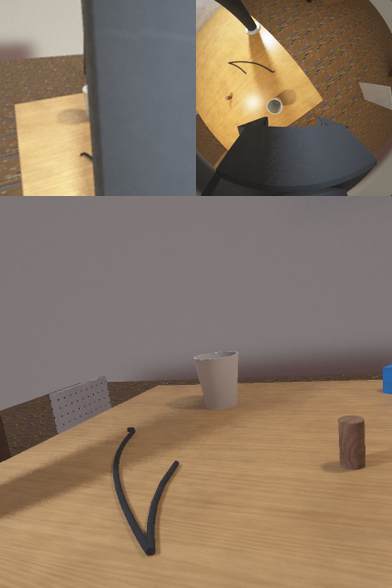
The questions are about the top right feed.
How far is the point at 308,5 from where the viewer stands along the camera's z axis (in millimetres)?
1090

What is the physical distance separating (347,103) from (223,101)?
1.887 m

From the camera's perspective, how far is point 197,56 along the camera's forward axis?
359 millimetres

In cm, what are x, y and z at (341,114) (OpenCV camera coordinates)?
(94.7, 33.1, 160.0)

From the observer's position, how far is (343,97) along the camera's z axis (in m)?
1.527

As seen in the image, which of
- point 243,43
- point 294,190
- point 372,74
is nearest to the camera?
point 294,190

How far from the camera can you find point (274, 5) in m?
1.047

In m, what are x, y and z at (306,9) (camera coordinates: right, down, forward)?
(0.298, -1.698, 1.117)

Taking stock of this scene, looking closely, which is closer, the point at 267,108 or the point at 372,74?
the point at 267,108

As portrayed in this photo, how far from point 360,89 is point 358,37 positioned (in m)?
1.137

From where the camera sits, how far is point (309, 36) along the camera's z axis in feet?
4.128

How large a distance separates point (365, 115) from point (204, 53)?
111.26 inches

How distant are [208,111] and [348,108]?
6.849ft

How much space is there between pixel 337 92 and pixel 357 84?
0.510 m

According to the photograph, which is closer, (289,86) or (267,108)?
(267,108)

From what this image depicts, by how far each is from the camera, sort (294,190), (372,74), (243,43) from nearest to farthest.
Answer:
(294,190), (243,43), (372,74)

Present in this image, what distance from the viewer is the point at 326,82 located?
1445 mm

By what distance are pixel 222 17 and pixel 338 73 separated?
68.37 inches

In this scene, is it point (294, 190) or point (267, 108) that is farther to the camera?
point (267, 108)

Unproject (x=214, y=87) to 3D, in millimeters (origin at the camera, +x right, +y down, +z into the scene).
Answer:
(-531, -75, 436)

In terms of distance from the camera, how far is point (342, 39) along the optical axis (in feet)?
4.247

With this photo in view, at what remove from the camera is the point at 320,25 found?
1.215 meters

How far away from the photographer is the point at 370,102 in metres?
1.619
